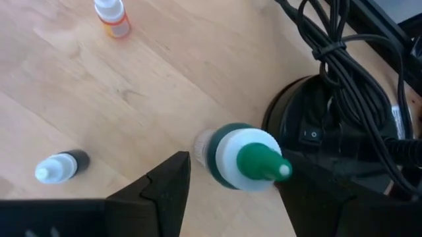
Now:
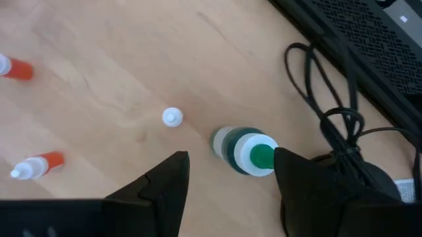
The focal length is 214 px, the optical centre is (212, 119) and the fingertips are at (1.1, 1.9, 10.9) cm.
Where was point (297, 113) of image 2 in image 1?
[270, 31]
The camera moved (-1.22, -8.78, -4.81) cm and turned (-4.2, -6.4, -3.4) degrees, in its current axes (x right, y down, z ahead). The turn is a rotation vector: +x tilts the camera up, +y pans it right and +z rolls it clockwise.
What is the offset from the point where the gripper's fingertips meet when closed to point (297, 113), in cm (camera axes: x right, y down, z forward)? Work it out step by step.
Match in image 1: (270, 31)
Lens distortion: small
With the camera's turn undone = (270, 31) rotated by (4.2, 6.4, 3.4) degrees = (305, 13)
Shift in y = 13 - 113 = -100 px
Pixels from centre = 13 - 119 = -106 px
Depth = (focal length · move down - pixels from centre · move ahead) / shift = (214 · (-8.78) - (-106) · (-4.81)) / (-100) = (-1878.92 - 509.86) / (-100) = -2388.78 / (-100) = 23.9 cm
Right of the camera = (x - centre x) · depth / focal length = (297 - 212) · 23.9 / 214 = 9.5 cm
Down from the camera = (y - centre y) · depth / focal length = (113 - 119) · 23.9 / 214 = -0.7 cm
From the fingertips = (right, down, depth) - fingertips = (9.5, -0.7, 23.9) - (1.1, 1.9, 10.9) = (8.4, -2.6, 13.0) cm
Between the fingers? no
